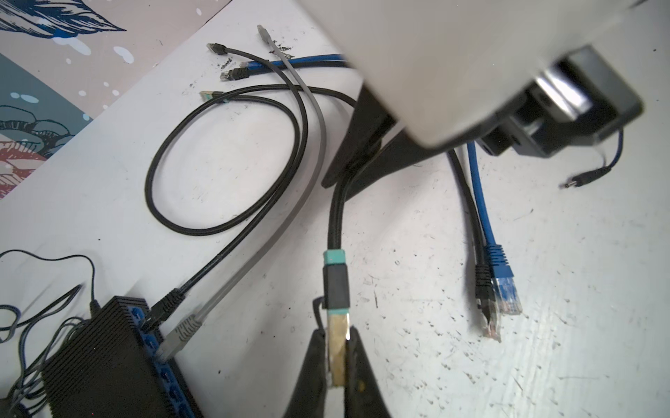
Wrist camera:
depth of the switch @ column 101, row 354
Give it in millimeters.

Approx. 173mm

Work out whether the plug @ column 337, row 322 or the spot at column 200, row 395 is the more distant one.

The spot at column 200, row 395

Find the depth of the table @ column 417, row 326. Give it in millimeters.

Approx. 166mm

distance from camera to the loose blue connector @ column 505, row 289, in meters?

Approx. 0.157m

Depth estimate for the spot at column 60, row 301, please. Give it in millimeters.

Approx. 233mm

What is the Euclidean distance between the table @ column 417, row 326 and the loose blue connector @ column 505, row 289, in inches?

Approx. 2.5in

